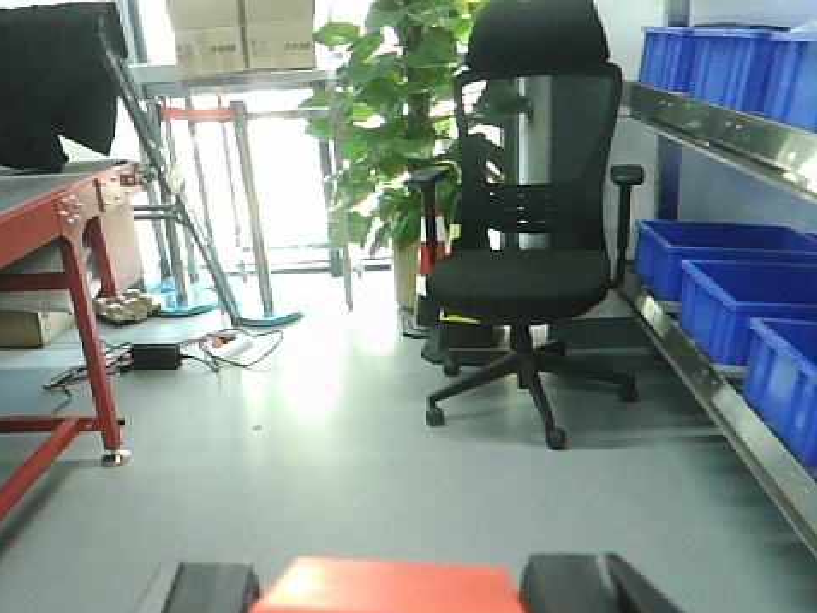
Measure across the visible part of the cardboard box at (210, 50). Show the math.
Actual size: about 24.8 cm
Edge pixels: (176, 54), (244, 48)
Size in the image = sqrt((244 - 176)^2 + (54 - 48)^2) = 68 px
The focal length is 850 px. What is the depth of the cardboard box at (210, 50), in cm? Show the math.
Distance from the camera = focal length * actual size / size in the image = 850 * 24.8 / 68 = 310.0 cm
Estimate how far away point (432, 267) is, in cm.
239.9
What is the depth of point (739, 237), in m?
2.475
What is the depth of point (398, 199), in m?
3.199
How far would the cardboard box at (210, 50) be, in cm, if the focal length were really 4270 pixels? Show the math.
Distance from the camera = focal length * actual size / size in the image = 4270 * 24.8 / 68 = 1557.3 cm
